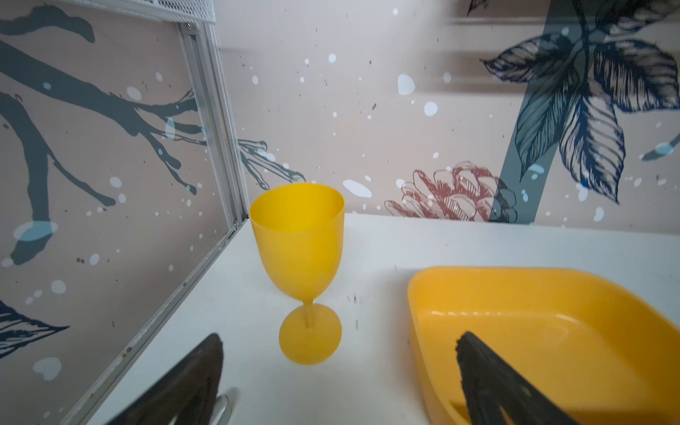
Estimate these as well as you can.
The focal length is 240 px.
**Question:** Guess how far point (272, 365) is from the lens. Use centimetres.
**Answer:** 25.6 centimetres

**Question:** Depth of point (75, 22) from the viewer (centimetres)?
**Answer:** 25.1 centimetres

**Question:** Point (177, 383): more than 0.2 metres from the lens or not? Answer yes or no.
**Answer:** no

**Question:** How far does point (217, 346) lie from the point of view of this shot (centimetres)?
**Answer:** 9.2 centimetres

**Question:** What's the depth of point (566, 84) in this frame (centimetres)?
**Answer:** 39.1 centimetres

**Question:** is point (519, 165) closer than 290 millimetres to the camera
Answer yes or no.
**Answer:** no

